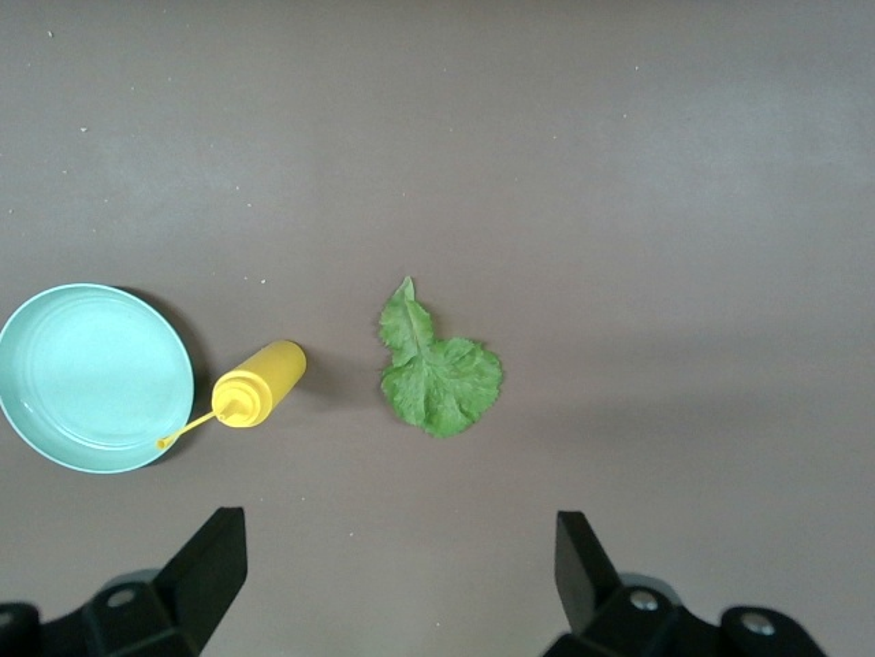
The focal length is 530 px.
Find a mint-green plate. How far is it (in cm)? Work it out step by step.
Location: (96, 368)
Edge pixels: (97, 285), (97, 472)
Apparent size = 472 - 285 = 187 px
Physical size ≈ 19.7 cm
Depth = focal length * physical size / apparent size = 530 * 19.7 / 187 = 55.8 cm
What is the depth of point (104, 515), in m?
0.581
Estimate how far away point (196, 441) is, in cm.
56.9
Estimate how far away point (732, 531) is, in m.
0.590
